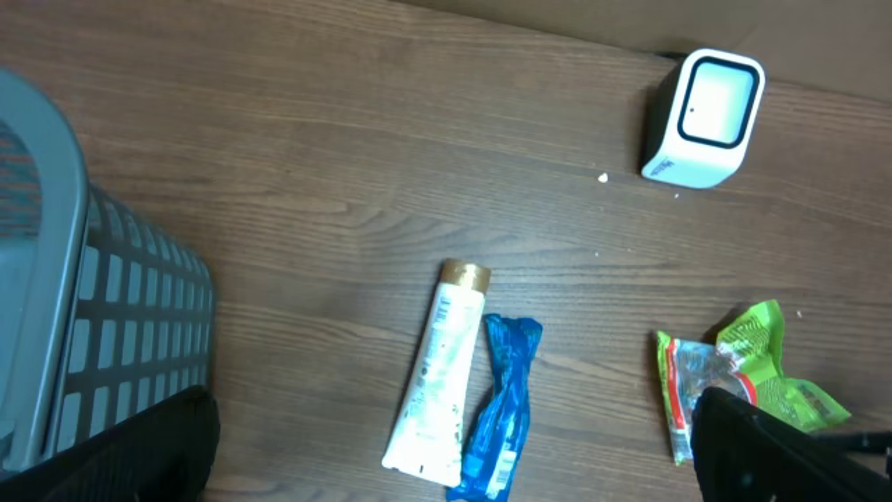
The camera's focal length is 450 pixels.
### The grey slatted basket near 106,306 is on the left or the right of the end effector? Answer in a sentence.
Compared with the jaws, the grey slatted basket is off to the left.

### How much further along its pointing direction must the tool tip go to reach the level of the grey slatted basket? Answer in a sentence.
Only counting the approach direction, the grey slatted basket is forward of the fingertip plane by 13.6 centimetres.

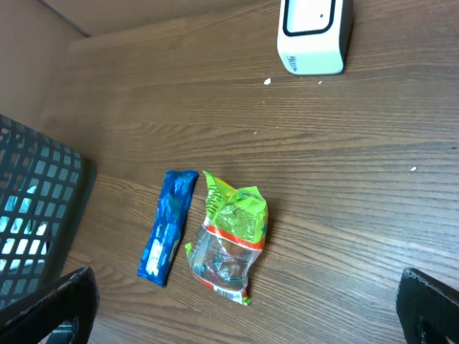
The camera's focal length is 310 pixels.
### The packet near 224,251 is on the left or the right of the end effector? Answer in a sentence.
Compared with the jaws, the packet near 224,251 is off to the left.

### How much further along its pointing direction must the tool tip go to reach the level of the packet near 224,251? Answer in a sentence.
Only counting the approach direction, the packet near 224,251 is forward of the fingertip plane by 24.9 centimetres.

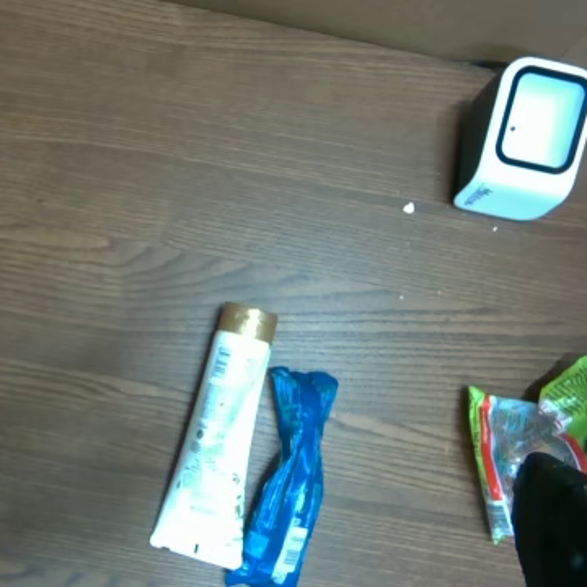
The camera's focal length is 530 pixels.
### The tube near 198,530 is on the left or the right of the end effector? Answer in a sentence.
Compared with the jaws, the tube is off to the left.

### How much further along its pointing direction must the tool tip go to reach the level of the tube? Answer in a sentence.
Only counting the approach direction, the tube is forward of the fingertip plane by 23.3 centimetres.

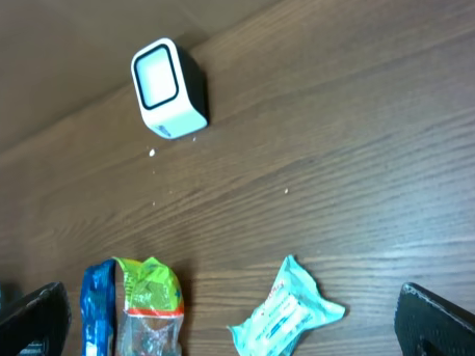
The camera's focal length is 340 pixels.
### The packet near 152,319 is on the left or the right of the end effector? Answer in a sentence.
Compared with the jaws, the packet near 152,319 is off to the left.

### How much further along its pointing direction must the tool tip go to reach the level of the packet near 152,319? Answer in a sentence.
Only counting the approach direction, the packet near 152,319 is forward of the fingertip plane by 24.3 centimetres.

